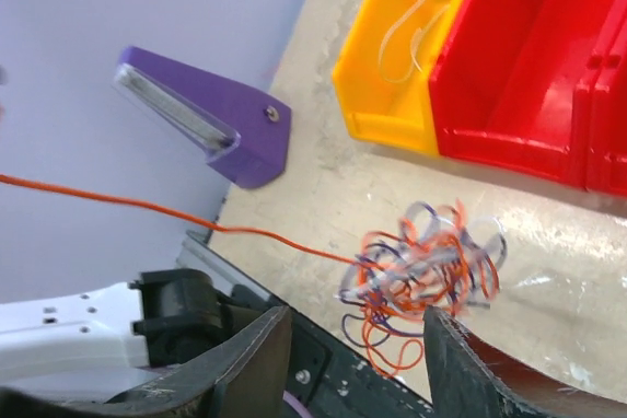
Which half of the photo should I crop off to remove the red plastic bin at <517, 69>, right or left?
Right
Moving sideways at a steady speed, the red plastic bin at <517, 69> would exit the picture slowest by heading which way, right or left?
Left
